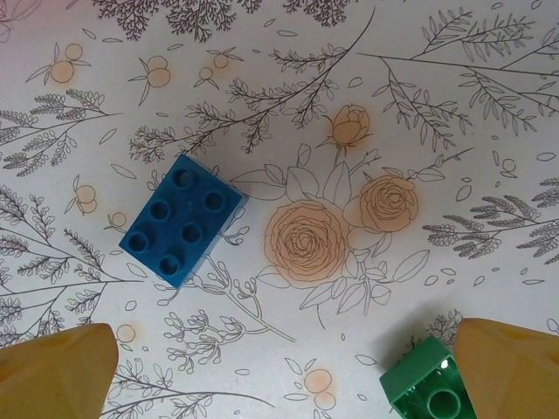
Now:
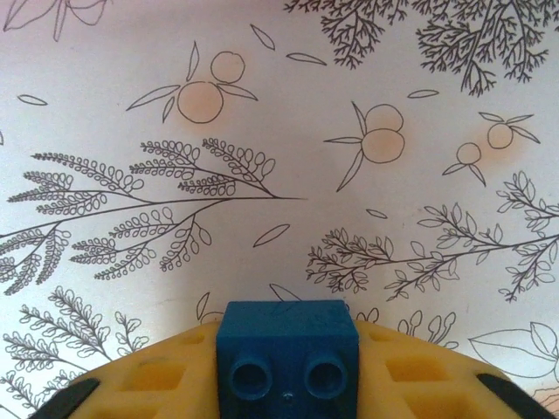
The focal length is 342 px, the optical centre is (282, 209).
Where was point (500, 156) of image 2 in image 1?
[223, 71]
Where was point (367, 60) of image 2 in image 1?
[143, 35]
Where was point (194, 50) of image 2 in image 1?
[56, 46]
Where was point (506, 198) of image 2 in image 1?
[232, 94]
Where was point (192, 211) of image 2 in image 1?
[64, 130]
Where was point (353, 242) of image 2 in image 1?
[152, 132]
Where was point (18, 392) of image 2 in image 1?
out of view
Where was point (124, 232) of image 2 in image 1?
[30, 147]
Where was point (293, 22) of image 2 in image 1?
[103, 23]
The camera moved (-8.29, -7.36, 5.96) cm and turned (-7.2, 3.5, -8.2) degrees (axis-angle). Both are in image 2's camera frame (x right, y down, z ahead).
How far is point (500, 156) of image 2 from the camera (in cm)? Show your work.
Same point in image 1: (223, 71)
Lens distortion: small
With the camera's turn undone = (223, 71) rotated by (7.2, -3.5, 8.2) degrees = (222, 7)
Disparity in x = 222 - 500 = -278 px
Pixels from centre = 222 - 282 = -60 px
Depth = (focal length * move right - pixels from centre * move ahead) / disparity = (342 * (-8.29) - (-60) * 5.96) / (-278) = (-2835.18 - (-357.6)) / (-278) = -2477.58 / (-278) = 8.9 cm
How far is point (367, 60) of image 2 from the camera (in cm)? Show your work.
Same point in image 1: (143, 35)
Lens distortion: small
With the camera's turn undone = (143, 35) rotated by (7.2, -3.5, 8.2) degrees = (138, -51)
Disparity in x = 138 - 367 = -229 px
Pixels from centre = 138 - 282 = -144 px
Depth = (focal length * move right - pixels from centre * move ahead) / disparity = (342 * (-8.29) - (-144) * 5.96) / (-229) = (-2835.18 - (-858.24)) / (-229) = -1976.94 / (-229) = 8.6 cm
